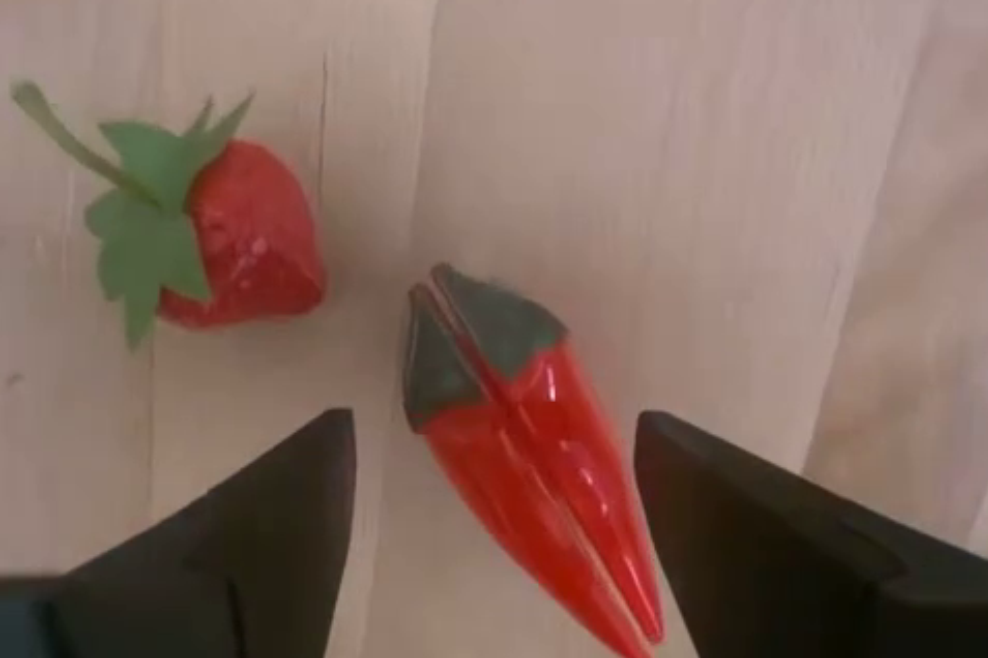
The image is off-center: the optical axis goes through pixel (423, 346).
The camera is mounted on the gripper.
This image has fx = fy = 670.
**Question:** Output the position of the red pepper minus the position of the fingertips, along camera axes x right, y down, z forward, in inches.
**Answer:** (0.4, 0.1, 0.1)

